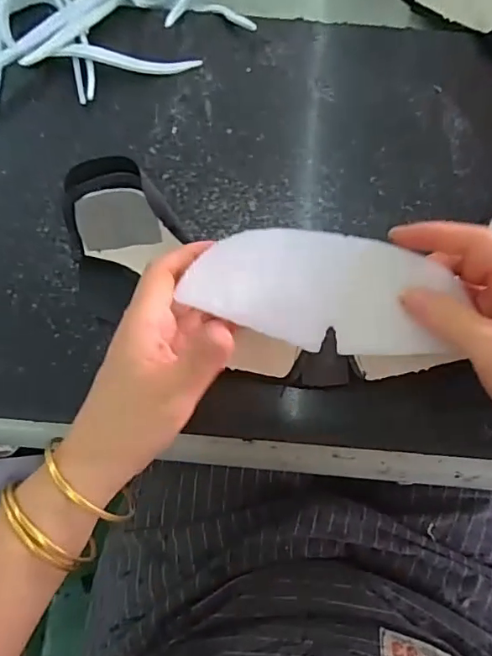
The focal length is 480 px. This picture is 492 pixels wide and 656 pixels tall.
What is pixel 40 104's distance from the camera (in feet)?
1.166

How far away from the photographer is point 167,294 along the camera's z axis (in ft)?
0.848

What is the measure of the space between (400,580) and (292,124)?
0.343 m

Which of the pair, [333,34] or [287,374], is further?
[333,34]

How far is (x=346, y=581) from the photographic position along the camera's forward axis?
341 millimetres

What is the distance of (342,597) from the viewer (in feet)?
1.099

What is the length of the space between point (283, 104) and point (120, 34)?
129 mm

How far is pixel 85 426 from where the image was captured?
246mm

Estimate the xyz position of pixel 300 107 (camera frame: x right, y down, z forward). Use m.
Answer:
(0.039, -0.152, 0.344)

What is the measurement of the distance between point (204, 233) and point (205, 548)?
9.27 inches

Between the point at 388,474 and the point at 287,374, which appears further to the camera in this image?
the point at 388,474

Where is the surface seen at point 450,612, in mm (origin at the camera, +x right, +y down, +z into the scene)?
(149, 207, 331)

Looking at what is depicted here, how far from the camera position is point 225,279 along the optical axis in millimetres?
261

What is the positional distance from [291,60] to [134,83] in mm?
111

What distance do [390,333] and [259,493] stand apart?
19.1 cm

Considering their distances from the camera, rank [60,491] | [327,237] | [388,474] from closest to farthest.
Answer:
[60,491] → [327,237] → [388,474]

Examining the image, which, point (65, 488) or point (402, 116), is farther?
point (402, 116)

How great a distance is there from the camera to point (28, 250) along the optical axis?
1.098 feet

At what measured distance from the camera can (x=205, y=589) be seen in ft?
1.162

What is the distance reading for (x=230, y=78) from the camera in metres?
0.353

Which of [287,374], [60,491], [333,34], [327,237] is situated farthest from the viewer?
[333,34]

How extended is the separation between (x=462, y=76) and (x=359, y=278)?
0.192 meters

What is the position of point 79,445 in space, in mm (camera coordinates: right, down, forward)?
(-82, 58, 243)
